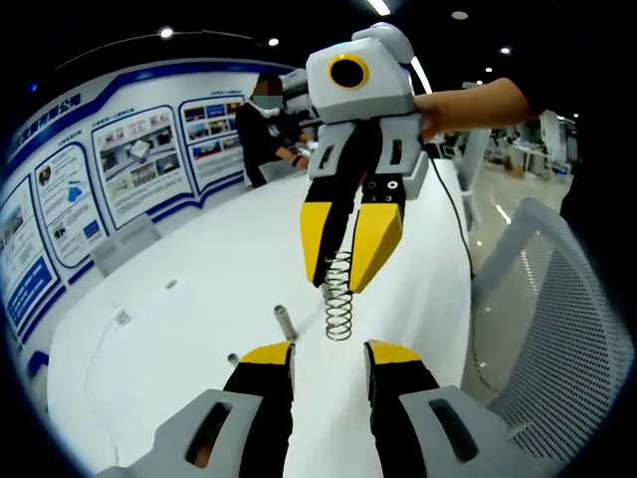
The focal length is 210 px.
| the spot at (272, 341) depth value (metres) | 0.261 |
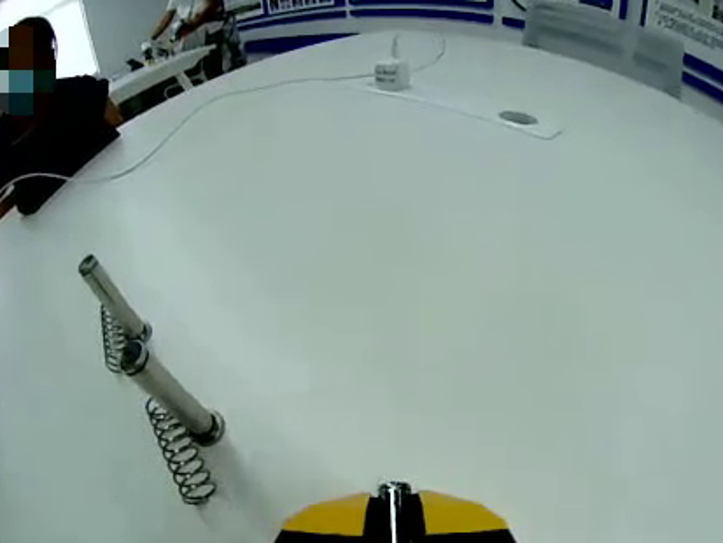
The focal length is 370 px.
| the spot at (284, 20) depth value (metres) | 2.852 |
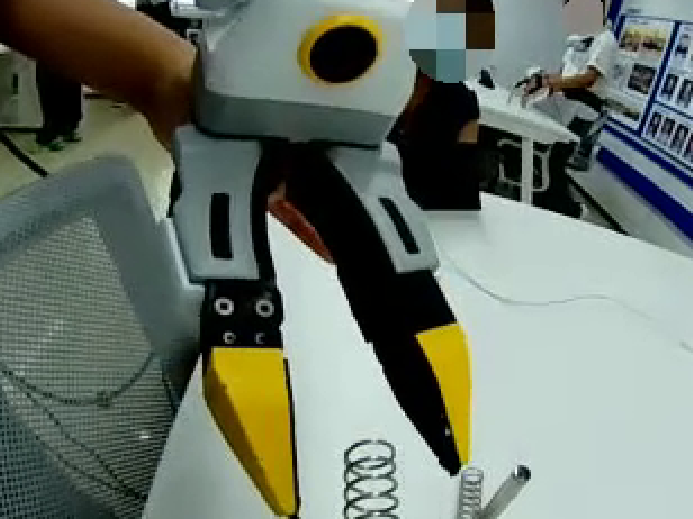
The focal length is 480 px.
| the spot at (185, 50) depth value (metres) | 0.219 |
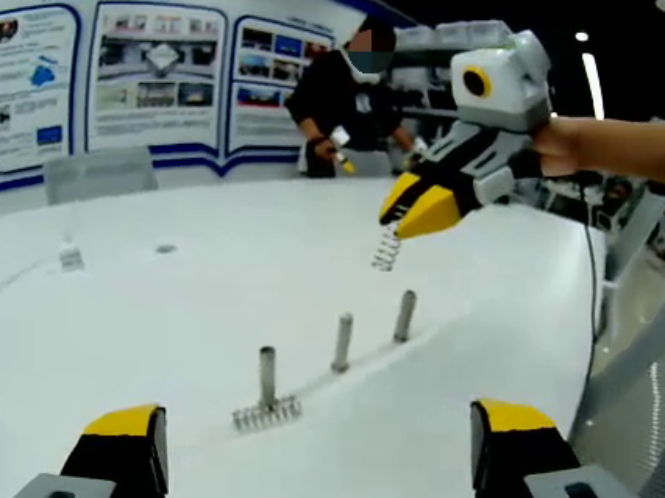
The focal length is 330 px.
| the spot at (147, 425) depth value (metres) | 0.080 |
